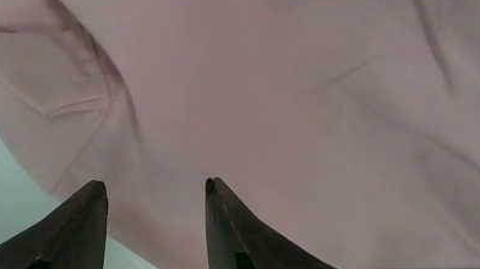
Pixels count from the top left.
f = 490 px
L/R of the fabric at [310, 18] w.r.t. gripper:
right
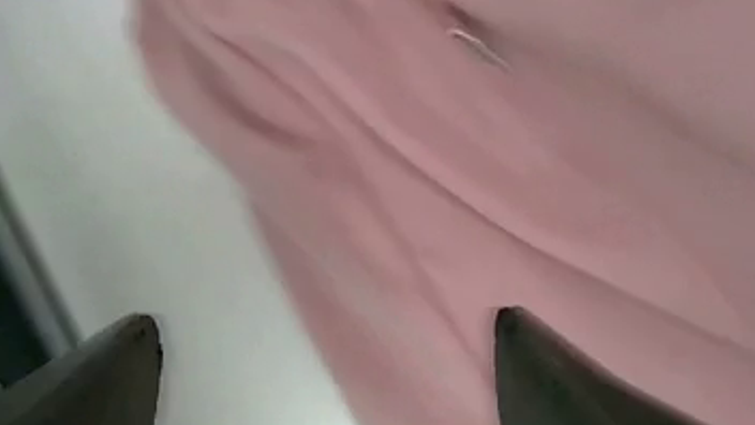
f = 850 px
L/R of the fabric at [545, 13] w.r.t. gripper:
right
